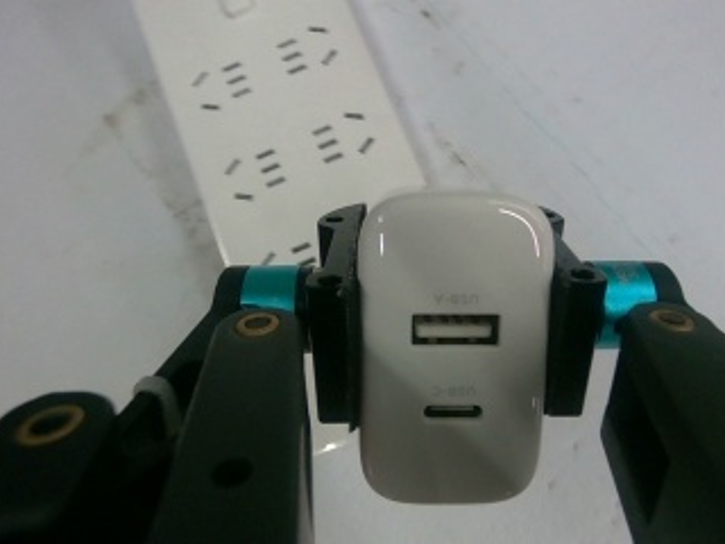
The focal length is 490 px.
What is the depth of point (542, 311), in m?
0.09
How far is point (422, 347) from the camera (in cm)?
9.1
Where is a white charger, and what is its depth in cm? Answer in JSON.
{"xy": [454, 252], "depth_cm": 8.9}
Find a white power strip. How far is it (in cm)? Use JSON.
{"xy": [288, 123], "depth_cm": 20.1}
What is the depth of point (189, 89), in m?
0.21
